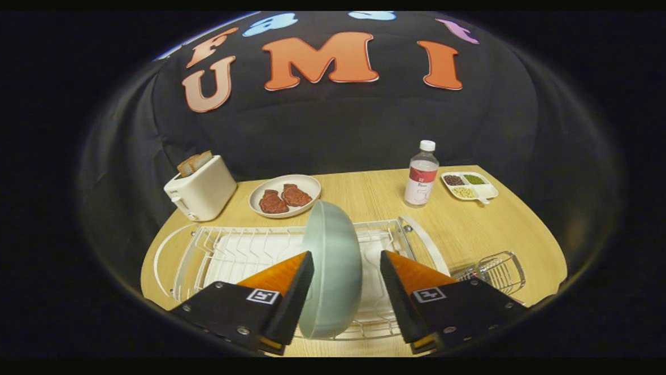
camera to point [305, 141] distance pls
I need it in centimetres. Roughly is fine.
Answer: 60 cm
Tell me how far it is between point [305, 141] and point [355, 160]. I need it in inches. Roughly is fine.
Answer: 7 in
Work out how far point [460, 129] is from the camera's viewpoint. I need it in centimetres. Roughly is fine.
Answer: 52 cm
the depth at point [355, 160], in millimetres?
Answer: 630 mm
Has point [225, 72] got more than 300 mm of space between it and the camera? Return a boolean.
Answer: true
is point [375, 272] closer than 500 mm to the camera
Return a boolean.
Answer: true
